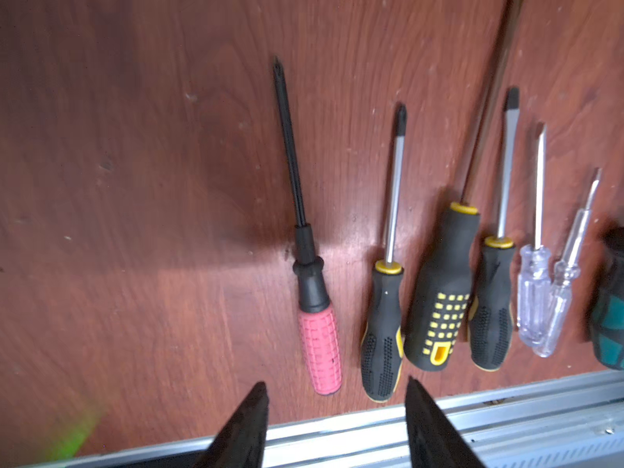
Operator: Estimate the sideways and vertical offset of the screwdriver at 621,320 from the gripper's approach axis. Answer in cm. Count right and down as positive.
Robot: (19.5, 4.1)
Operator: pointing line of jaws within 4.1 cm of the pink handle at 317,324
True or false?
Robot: true
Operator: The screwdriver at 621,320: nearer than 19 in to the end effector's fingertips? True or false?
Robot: true
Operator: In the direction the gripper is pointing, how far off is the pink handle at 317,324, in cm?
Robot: 4.3
